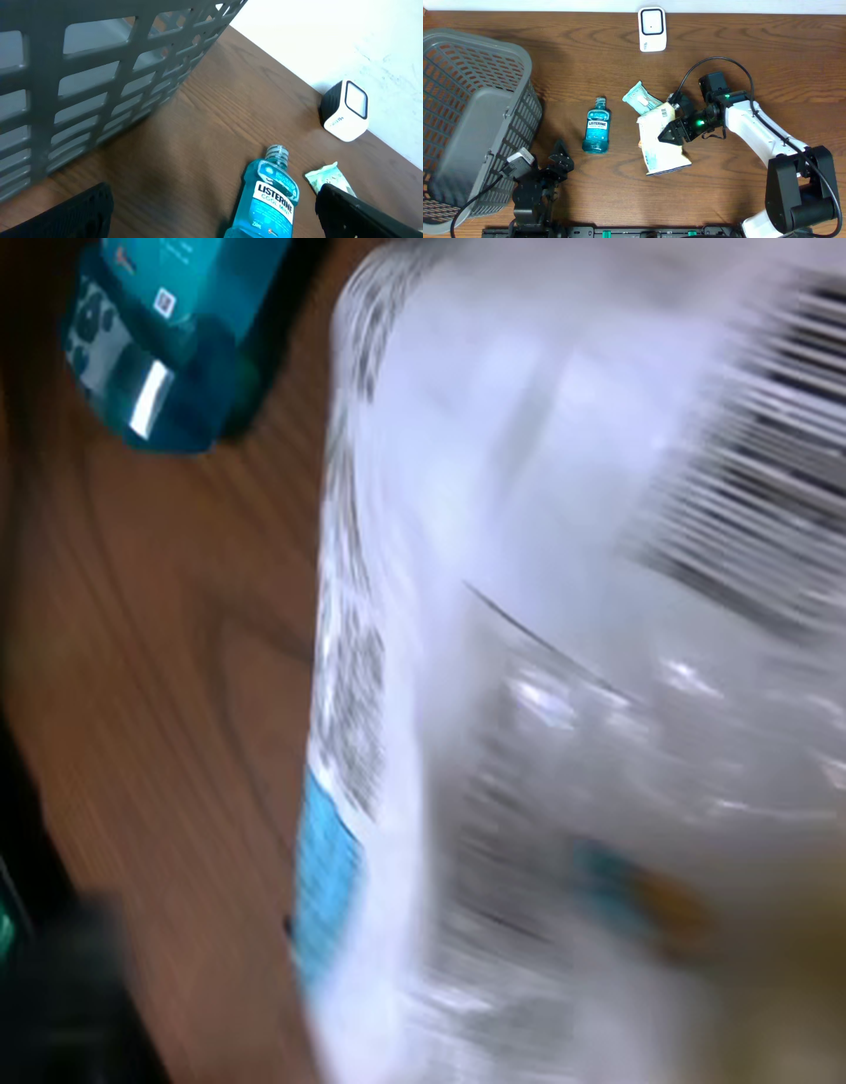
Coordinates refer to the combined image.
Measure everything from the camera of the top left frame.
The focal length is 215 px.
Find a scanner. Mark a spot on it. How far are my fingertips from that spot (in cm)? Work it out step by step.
Where the fingertips would meet: pixel (210, 195), depth ~ 9.5 cm
Scanner: pixel (344, 110), depth ~ 44.9 cm
Ahead = object depth - fingertip depth = 44.9 - 9.5 = 35.4 cm
Right of the fingertips ~ 27.9 cm
Down from the fingertips ~ -5.2 cm
Total distance = sqrt(ahead**2 + right**2 + down**2) = sqrt(35.4**2 + 27.9**2 + (-5.2)**2) = 45.4 cm
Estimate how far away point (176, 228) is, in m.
0.200
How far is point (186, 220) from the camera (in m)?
0.209
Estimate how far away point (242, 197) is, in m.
0.239
